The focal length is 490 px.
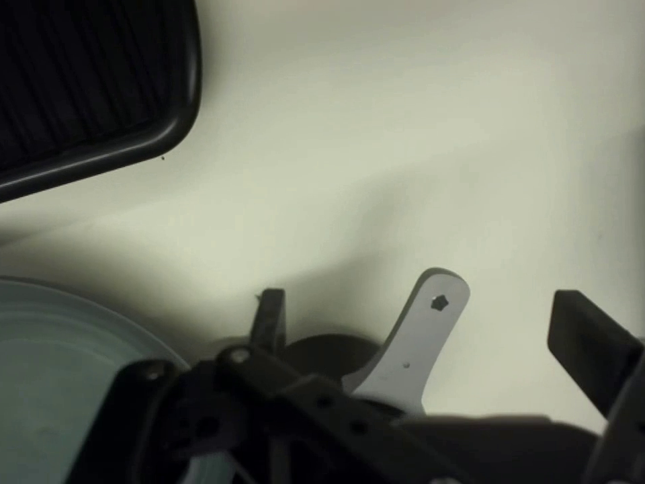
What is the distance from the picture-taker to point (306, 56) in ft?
0.818

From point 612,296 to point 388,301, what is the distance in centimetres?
14.2

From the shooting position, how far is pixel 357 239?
28.6 cm

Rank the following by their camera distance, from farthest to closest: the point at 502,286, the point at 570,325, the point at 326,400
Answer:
the point at 502,286 > the point at 570,325 > the point at 326,400

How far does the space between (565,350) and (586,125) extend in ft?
0.548

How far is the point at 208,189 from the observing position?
27.2 centimetres

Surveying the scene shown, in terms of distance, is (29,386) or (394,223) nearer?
(394,223)

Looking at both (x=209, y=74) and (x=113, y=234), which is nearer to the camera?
(x=209, y=74)

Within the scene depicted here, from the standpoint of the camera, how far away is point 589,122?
0.269 meters

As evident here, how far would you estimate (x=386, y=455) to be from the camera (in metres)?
0.077

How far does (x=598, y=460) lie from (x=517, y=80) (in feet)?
0.741

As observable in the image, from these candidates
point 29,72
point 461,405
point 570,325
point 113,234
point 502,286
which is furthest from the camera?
point 461,405

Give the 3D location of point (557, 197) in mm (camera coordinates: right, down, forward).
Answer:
(135, -26, 283)

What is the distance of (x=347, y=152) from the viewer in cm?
26.8

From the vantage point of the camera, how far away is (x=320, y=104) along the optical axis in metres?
0.258

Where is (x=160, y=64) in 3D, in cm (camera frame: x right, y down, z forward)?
(-8.0, -8.8, 24.4)

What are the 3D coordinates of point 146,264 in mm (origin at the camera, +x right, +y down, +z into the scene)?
(-102, 13, 286)

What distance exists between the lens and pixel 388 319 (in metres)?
0.307

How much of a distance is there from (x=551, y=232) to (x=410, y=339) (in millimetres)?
129

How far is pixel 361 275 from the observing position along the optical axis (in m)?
0.295

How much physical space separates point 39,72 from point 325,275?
0.600 ft

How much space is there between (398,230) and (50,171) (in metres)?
0.185
